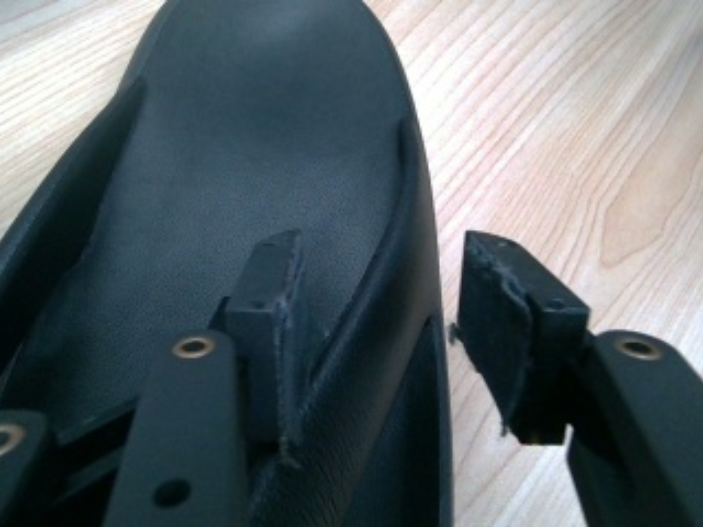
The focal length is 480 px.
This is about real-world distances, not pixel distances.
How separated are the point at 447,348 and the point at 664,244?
0.106 metres

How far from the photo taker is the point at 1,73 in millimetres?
152

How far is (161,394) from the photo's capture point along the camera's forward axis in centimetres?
6.1

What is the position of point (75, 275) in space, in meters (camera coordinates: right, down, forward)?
(-0.071, 0.003, 0.119)

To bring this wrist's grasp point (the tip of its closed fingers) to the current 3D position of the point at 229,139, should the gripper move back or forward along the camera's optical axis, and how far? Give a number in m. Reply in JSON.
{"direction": "forward", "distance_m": 0.044}

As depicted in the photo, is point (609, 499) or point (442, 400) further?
point (442, 400)

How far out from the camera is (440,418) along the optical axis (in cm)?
12.5

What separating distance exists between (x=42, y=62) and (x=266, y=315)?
0.148 metres

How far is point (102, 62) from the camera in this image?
0.162m

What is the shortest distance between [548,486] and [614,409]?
0.313 feet

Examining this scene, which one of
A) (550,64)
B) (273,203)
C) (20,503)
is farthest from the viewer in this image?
(550,64)

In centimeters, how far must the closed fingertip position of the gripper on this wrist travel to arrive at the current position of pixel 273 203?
5.4

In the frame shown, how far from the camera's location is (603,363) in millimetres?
67

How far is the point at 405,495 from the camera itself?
0.110m

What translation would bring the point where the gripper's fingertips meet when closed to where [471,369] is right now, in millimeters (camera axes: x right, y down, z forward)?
(30, 26, 32)

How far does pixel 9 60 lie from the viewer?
15.4 cm

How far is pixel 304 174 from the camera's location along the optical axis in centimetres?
15.7

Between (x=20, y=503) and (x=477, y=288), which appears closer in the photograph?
(x=20, y=503)

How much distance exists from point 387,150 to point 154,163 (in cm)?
7.7

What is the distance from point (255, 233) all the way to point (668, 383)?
108 mm

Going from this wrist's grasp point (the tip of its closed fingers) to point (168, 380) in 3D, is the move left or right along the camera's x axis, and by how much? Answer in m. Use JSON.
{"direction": "left", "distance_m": 0.031}

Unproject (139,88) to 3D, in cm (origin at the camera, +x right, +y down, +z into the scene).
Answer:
(-6.9, -5.7, 15.1)

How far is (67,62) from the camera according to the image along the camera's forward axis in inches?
6.25

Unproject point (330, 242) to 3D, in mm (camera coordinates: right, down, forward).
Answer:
(-6, -6, 146)

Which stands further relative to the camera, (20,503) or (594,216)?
(594,216)

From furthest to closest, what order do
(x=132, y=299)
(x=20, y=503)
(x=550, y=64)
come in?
(x=550, y=64)
(x=132, y=299)
(x=20, y=503)
